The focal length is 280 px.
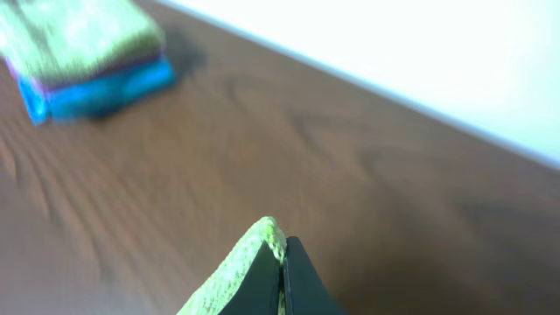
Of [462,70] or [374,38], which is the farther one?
[374,38]

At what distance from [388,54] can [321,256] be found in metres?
0.25

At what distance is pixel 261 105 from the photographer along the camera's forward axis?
1.169 ft

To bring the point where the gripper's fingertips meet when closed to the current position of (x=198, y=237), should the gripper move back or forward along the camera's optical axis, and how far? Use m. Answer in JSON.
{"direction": "forward", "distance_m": 0.169}

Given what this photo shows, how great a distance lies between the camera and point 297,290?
0.198 feet

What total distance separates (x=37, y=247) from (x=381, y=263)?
0.32 m

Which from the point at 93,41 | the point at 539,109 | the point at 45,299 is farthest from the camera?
the point at 93,41

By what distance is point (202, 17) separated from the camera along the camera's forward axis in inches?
18.89

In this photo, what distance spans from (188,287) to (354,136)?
226 mm

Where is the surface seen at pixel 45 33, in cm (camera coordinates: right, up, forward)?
(-24.7, 13.0, 29.9)

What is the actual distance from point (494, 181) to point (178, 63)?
41.8 cm

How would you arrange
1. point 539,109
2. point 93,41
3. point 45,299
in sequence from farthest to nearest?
point 93,41
point 539,109
point 45,299

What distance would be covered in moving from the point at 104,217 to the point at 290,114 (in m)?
0.23

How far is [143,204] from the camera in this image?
0.29 metres

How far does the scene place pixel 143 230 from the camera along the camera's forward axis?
0.885 ft

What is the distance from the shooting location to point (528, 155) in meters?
0.30

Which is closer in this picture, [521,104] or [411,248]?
[411,248]

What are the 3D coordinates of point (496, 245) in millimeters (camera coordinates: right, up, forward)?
(194, -79, 248)

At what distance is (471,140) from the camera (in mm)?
313

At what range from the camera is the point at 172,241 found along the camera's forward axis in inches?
10.33

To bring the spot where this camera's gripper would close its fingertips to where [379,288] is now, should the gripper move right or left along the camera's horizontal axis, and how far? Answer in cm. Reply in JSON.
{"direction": "right", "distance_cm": 8.4}

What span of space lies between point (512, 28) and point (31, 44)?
18.61 inches

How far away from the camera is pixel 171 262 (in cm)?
25.2

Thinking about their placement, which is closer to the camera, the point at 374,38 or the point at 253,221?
the point at 253,221

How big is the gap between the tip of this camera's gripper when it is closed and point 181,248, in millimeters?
192

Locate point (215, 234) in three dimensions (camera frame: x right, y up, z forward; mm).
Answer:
(-58, -73, 265)

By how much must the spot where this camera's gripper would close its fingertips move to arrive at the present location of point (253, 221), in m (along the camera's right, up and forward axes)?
(-0.023, -0.028, 0.176)
